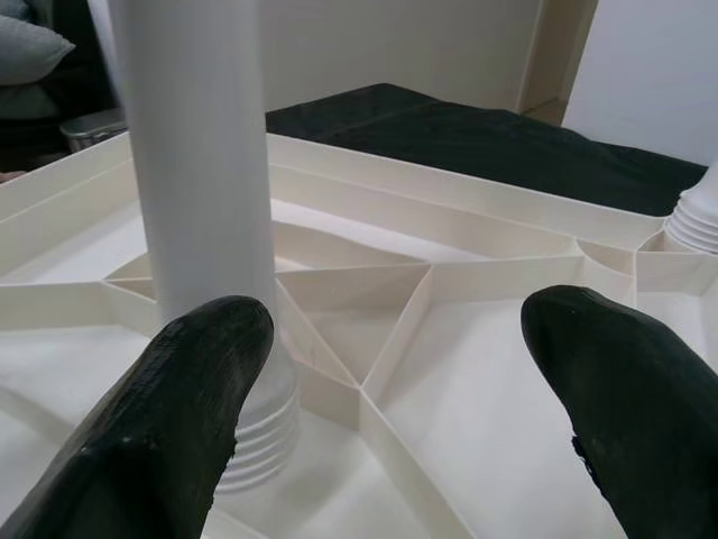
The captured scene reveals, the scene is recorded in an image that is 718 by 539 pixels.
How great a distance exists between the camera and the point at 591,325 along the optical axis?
0.080 meters

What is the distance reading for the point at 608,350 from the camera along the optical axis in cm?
7.5

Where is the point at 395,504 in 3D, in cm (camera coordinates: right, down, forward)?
(1.2, 8.2, 15.4)

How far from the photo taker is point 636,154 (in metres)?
0.460

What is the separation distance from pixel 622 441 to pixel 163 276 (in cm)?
10.3

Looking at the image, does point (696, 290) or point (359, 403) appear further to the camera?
point (696, 290)

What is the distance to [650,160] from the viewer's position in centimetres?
45.4

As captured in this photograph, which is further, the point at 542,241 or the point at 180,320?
the point at 542,241

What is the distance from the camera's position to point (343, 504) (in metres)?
0.154

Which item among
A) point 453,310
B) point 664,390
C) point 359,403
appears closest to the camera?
point 664,390

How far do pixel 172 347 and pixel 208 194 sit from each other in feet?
0.144

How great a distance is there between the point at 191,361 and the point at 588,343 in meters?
0.067

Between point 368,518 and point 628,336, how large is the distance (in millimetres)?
114

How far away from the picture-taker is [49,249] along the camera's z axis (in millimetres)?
295

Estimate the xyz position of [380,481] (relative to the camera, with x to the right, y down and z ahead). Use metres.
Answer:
(0.008, 0.078, 0.162)

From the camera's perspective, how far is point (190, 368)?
69 mm

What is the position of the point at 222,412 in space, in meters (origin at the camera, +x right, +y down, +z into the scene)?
(-0.023, 0.025, 0.075)

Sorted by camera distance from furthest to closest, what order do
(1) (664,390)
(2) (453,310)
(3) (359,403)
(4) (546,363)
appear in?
(2) (453,310)
(3) (359,403)
(4) (546,363)
(1) (664,390)

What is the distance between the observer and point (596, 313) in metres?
0.081

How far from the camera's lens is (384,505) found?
0.505ft

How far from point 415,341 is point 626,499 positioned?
0.147 meters

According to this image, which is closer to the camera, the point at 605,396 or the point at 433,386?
the point at 605,396
